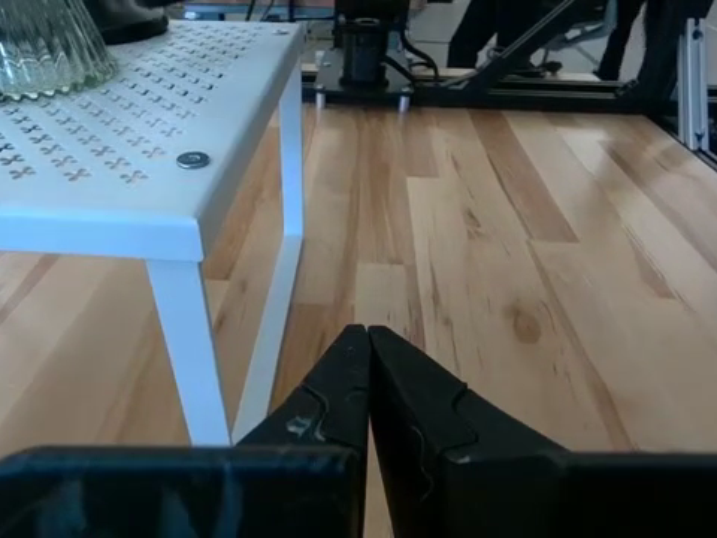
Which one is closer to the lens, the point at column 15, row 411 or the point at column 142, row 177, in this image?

the point at column 142, row 177

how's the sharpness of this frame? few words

a bit soft, low-res

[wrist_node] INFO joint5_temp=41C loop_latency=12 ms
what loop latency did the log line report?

12 ms

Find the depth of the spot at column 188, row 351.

14.3 cm

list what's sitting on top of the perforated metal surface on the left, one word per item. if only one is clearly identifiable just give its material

glass

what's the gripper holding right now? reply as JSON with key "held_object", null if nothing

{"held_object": null}

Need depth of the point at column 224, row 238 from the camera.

37.4 cm

